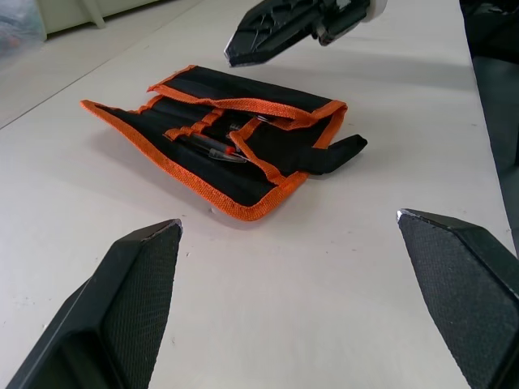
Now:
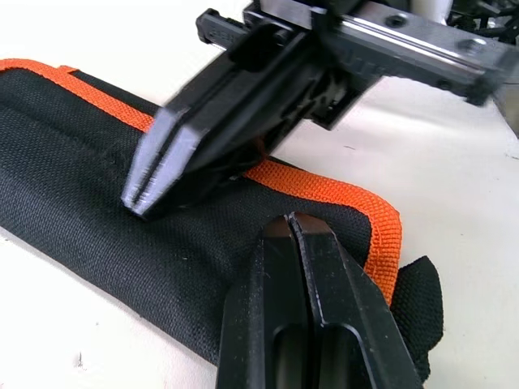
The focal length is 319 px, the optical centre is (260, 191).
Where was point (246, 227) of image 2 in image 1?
[279, 169]
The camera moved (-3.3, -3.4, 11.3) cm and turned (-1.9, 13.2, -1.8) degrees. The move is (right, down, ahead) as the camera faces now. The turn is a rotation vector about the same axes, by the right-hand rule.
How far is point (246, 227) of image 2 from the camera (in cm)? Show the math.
Match in image 1: (279, 169)
Lens distortion: small
Corrected for the turn = (279, 169) rotated by (1.9, -13.2, 1.8) degrees = (206, 157)
Parallax in y = 157 - 227 = -70 px
Pixels from centre = 157 - 191 = -34 px
Depth = (focal length × move down - pixels from centre × move ahead) / parallax = (319 × (-3.4) - (-34) × 11.3) / (-70) = (-1084.6 - (-384.2)) / (-70) = -700.4 / (-70) = 10.0 cm
